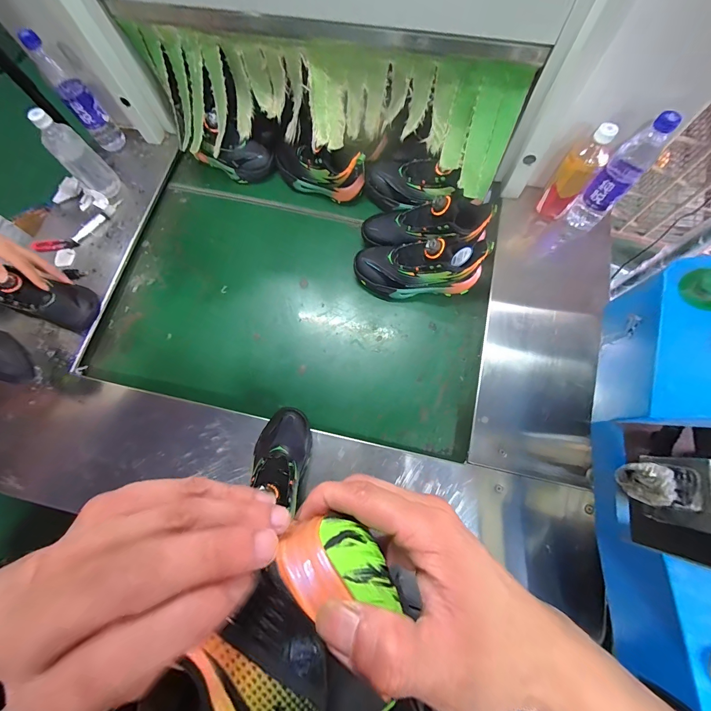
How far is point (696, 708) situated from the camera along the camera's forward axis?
29.4 cm

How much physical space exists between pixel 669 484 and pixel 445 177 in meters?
0.606

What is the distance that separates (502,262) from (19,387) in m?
0.997

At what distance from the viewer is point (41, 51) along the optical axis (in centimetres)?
62.0

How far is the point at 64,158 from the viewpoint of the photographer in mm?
646

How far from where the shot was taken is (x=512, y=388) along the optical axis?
608mm

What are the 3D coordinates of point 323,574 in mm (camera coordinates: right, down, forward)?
(-14, 96, 141)

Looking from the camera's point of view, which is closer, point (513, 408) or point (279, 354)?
point (513, 408)

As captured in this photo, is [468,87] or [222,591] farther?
[468,87]

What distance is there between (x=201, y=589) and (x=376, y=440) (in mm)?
531

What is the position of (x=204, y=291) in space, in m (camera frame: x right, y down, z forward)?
(-0.333, -0.142, 0.712)

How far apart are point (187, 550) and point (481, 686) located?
12.3 cm

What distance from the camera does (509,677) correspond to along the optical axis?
13.1cm

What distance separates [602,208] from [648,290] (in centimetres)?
29.1

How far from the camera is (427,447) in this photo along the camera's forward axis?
61.7 cm

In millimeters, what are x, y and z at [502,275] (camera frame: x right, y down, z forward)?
(316, -171, 690)

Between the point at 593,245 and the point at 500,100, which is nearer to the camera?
the point at 500,100

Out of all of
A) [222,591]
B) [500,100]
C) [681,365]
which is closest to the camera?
[222,591]

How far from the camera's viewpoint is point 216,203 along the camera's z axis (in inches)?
30.34

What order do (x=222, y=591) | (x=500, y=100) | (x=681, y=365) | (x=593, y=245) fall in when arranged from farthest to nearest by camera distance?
(x=593, y=245) → (x=500, y=100) → (x=681, y=365) → (x=222, y=591)

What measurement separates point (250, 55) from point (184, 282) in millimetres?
461

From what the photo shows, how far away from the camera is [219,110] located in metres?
0.682

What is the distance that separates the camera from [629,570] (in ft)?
1.233
